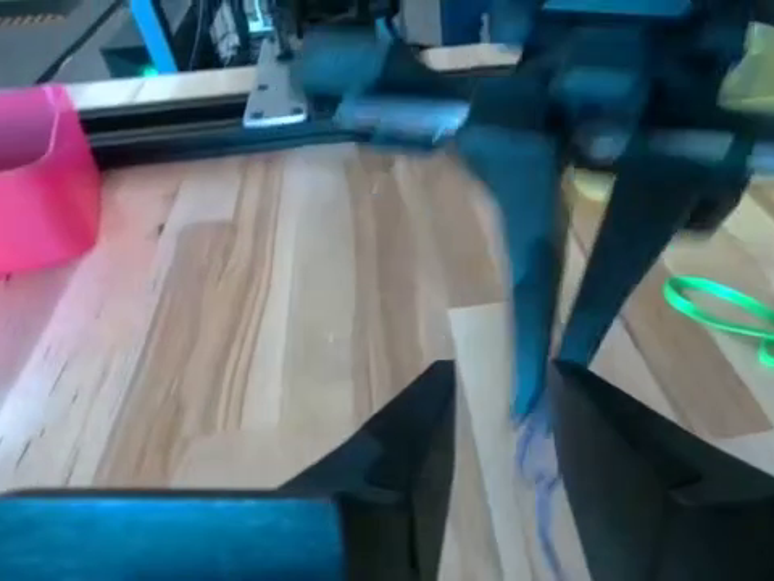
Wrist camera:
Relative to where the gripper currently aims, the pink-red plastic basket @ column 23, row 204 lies 25.9 cm to the left and 0.4 cm up.
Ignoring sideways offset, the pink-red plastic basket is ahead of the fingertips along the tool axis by 19.5 cm.
